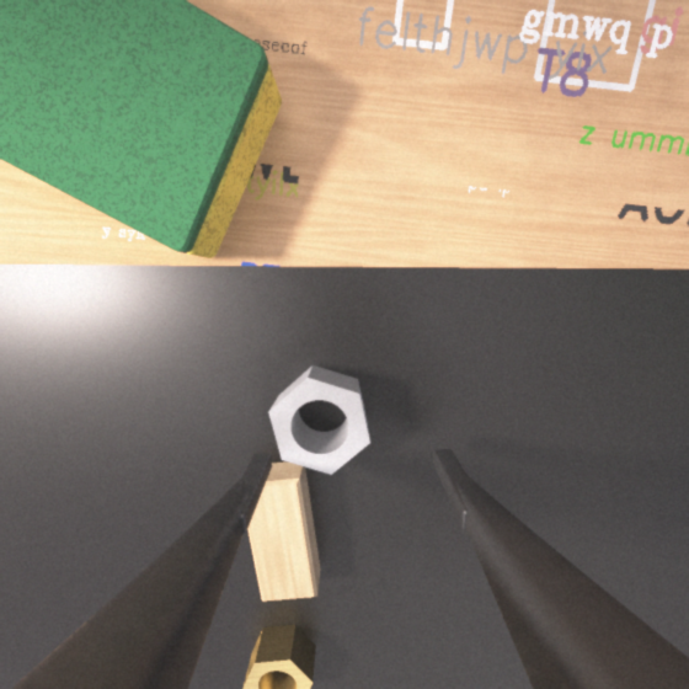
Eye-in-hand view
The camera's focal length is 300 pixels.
Compared with the jaws, the block @ 286,537 is off to the left.
Measured from the camera, the nut @ 316,442 is 14 centimeters away.
Measured from the camera, the sponge @ 135,111 is 10 centimeters away.
The TCP must translate sideways to align with the nut @ 283,656, by 3 centimeters to the left.
In my own camera frame, to point at the block @ 286,537 I have to go down.
Pixel 309,5 sits 18 centimeters from the gripper's fingertips.
Measured against the claw, the nut @ 316,442 lies left.
I need to move sideways to line up with the sponge @ 135,111, and the move is 7 centimeters to the left.
